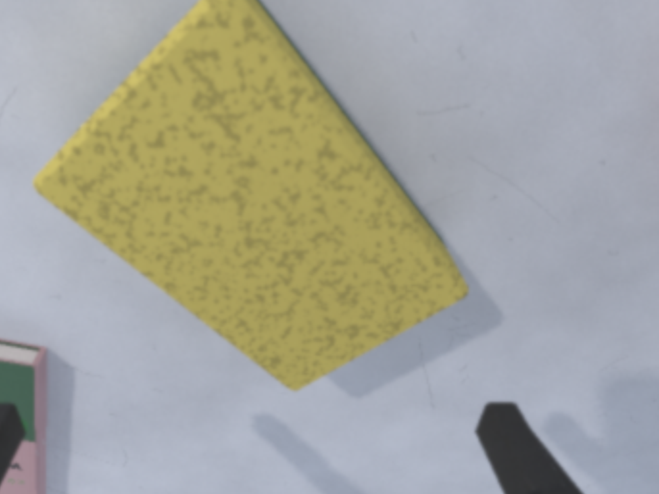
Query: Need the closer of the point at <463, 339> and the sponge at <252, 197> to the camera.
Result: the sponge at <252, 197>
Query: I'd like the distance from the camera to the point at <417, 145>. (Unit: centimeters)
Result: approx. 13.4 centimeters
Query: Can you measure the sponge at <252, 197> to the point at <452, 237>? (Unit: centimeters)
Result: approx. 7.1 centimeters
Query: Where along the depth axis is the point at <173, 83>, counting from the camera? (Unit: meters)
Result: approx. 0.092 meters
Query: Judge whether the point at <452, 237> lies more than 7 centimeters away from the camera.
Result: yes
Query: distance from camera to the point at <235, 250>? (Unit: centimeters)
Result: approx. 11.5 centimeters
